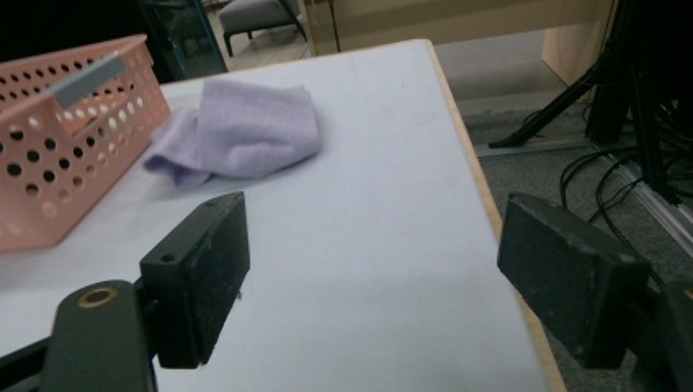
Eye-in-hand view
The range from the camera to the cloth is 0.248 m.
At full length, the cloth measures close to 0.131 m.
The distance from the camera to the basket is 0.236 m.
